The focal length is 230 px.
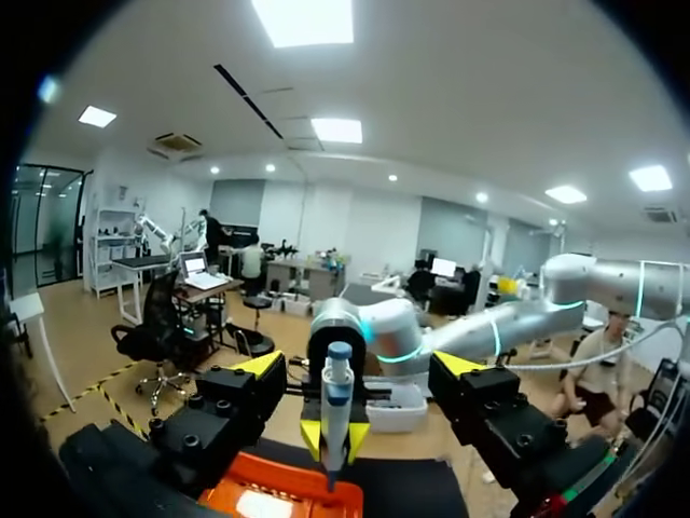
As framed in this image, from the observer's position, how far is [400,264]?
197.39 inches

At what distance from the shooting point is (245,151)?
318.6 centimetres

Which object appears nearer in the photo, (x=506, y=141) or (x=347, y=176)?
(x=506, y=141)

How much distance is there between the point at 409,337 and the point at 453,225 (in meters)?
5.221

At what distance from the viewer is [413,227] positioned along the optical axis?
16.333 ft

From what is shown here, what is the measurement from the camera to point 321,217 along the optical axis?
15.853ft

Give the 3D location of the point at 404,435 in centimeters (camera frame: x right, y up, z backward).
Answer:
(34.0, -115.6, -127.1)

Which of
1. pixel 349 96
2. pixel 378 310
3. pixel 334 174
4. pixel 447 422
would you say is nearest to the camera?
pixel 378 310

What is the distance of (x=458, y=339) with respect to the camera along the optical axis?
39.2cm

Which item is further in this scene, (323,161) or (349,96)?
(323,161)

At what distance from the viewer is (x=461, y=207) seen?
16.204 feet

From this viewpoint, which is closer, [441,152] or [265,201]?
[441,152]

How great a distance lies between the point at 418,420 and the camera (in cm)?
125.8

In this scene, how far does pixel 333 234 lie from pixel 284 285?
5.861ft

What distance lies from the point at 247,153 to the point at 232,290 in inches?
101.05

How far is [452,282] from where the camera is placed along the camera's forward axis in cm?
473.4

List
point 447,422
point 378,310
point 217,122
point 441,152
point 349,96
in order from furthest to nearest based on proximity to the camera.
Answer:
1. point 441,152
2. point 217,122
3. point 349,96
4. point 447,422
5. point 378,310

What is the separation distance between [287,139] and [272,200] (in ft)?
7.704

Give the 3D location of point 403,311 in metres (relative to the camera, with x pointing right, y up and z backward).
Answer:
(0.088, -0.077, -0.415)

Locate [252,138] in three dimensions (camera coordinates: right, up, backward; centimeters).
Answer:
(-153.5, 195.1, -274.5)

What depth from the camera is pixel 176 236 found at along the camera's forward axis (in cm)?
213.2

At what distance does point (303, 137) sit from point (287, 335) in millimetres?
2687

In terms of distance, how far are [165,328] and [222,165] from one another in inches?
153.73
